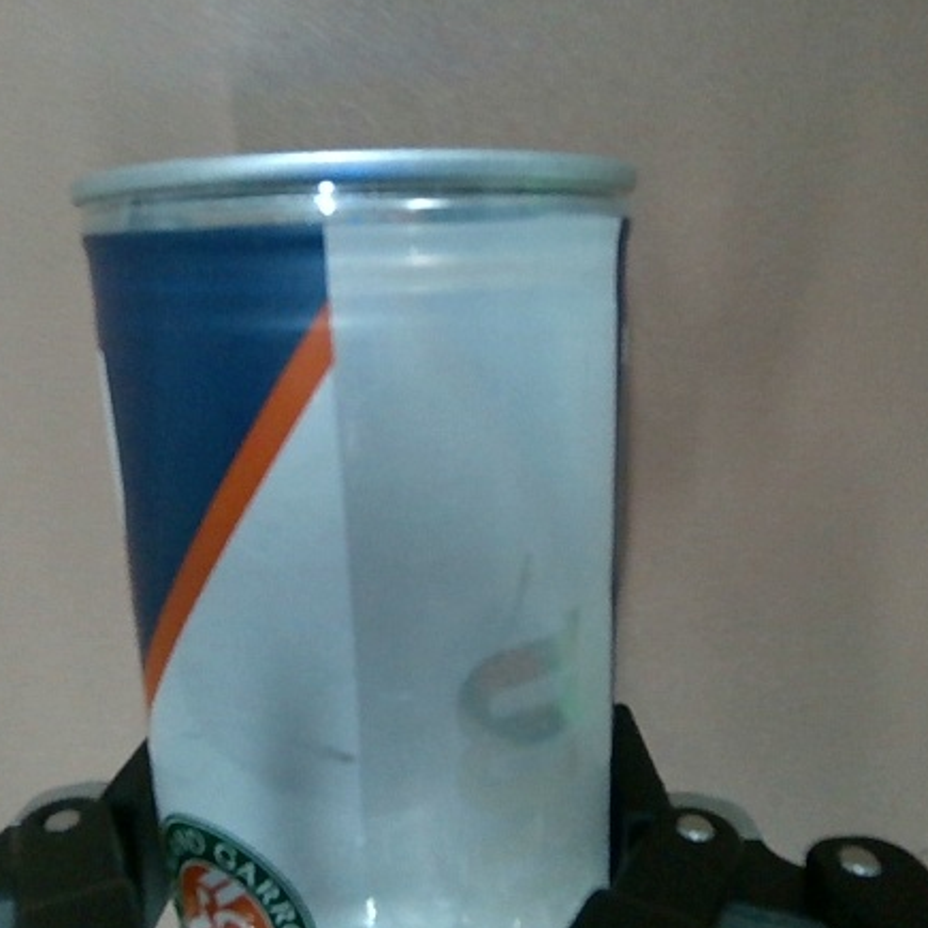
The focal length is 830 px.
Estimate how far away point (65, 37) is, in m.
0.158
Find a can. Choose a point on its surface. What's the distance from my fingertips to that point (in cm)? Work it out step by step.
Where the fingertips would meet: at (402, 765), depth ≈ 16.4 cm
Can: at (359, 346), depth ≈ 10.2 cm
Forward = object depth - fingertip depth = 10.2 - 16.4 = -6.2 cm
Right of the fingertips ≈ -0.1 cm
Down from the fingertips ≈ -7.5 cm
Straight-line distance = √(forward² + right² + down²) = √((-6.2)² + (-0.1)² + (-7.5)²) = 9.7 cm
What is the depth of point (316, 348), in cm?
10.1
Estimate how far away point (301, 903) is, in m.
0.115
